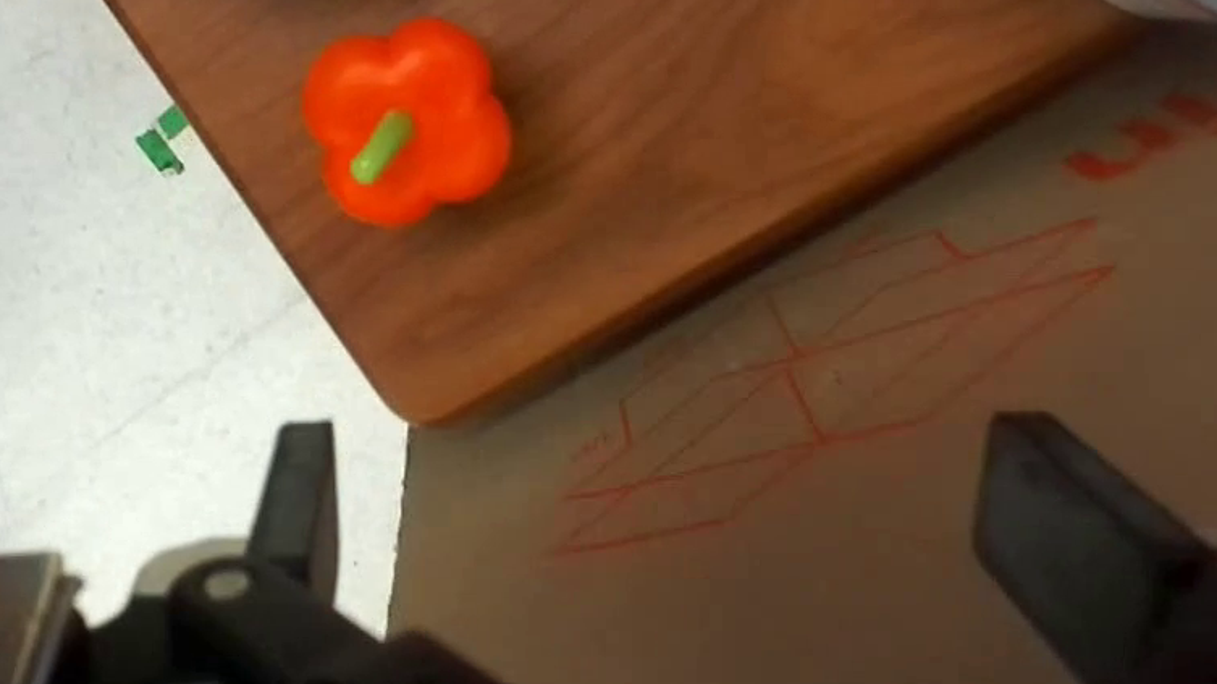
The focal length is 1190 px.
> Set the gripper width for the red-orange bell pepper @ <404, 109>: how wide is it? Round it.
~0.04 metres
